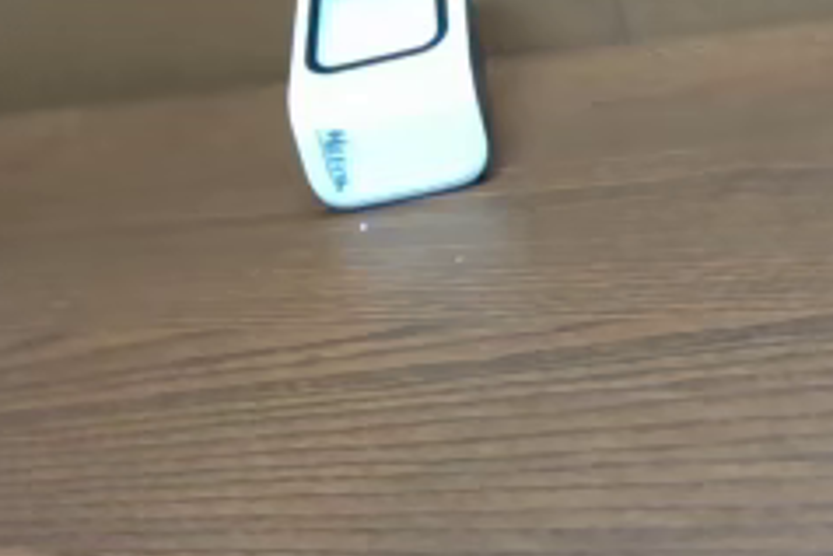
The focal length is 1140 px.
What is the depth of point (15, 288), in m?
0.574
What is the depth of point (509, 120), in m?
0.602
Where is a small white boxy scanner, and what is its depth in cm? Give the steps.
Position in the image: (383, 96)
Opposite edges: (289, 91), (476, 61)
Span in the image = √((476 - 289)² + (91 - 61)²) = 189 px
Real span ≈ 9.1 cm
Distance from the camera = focal length × real span / span in the image = 1140 × 9.1 / 189 = 54.9 cm
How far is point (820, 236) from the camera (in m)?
0.440
